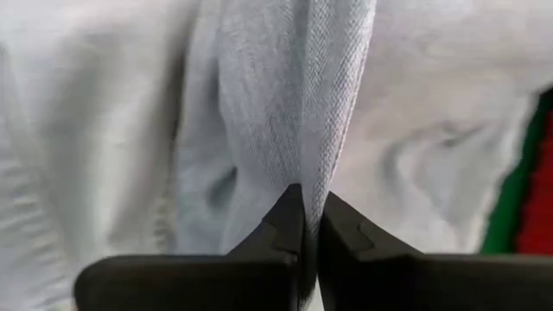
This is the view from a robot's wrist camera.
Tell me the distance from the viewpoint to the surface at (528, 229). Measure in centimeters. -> 28.4 cm.
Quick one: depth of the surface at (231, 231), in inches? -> 5.1 in.
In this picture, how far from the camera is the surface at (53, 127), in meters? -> 0.104 m.
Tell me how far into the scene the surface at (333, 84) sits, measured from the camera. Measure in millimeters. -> 85 mm.
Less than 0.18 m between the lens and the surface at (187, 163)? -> Yes.
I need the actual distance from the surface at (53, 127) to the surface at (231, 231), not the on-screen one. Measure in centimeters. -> 8.2 cm.
